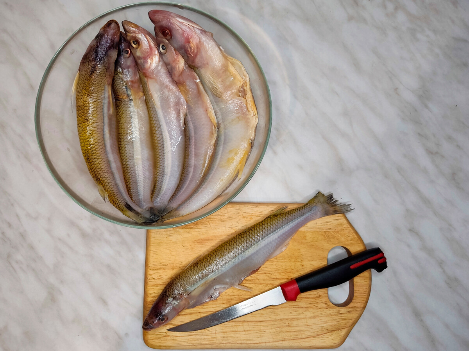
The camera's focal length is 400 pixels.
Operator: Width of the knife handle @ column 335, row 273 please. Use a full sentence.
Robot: To grasp the knife handle @ column 335, row 273, the gripper must open about 0.025 m.
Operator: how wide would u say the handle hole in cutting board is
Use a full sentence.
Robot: Side to side, the width of the handle hole in cutting board is about 0.034 m.
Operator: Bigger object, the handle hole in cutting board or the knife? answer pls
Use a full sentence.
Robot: When sizing up the handle hole in cutting board and the knife, the larger one is the knife.
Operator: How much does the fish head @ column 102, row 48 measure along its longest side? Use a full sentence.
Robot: The estimate for the length of the fish head @ column 102, row 48 is 0.059 m.
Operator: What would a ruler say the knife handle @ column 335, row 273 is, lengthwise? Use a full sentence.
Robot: Physically, the knife handle @ column 335, row 273 is about 0.123 m in length.
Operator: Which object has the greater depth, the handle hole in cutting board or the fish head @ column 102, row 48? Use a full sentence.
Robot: Comparing the handle hole in cutting board with the fish head @ column 102, row 48, the object at greater depth is the handle hole in cutting board.
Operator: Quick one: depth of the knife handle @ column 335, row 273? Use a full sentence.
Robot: The knife handle @ column 335, row 273 is at a depth of 0.465 m.
